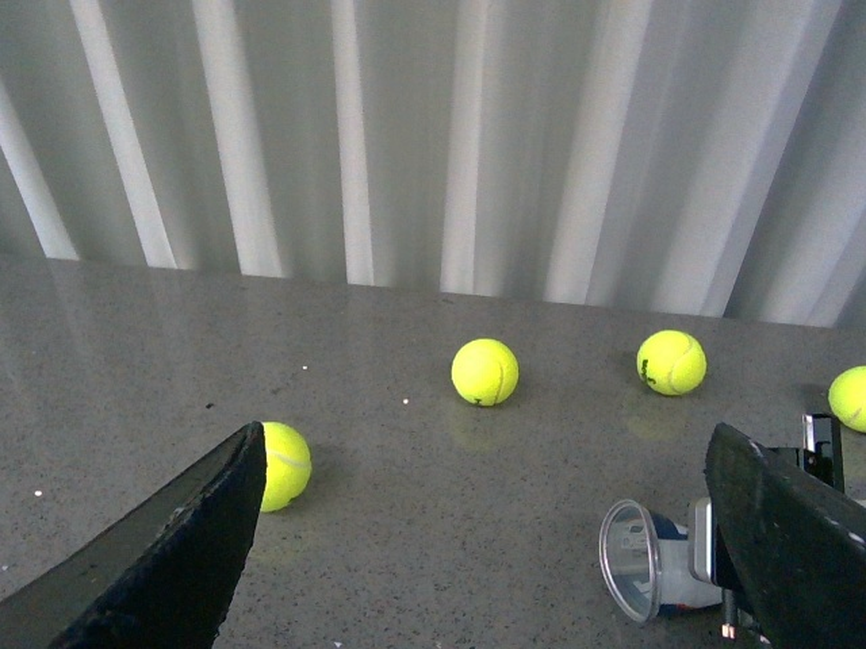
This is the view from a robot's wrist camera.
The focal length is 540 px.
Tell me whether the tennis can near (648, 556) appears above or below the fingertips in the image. Below.
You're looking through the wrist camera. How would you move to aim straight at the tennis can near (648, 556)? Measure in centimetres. 12.5 centimeters right and 21.7 centimeters down.
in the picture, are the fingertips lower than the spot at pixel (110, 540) No.
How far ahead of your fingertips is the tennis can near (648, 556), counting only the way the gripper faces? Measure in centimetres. ~14.0 centimeters.
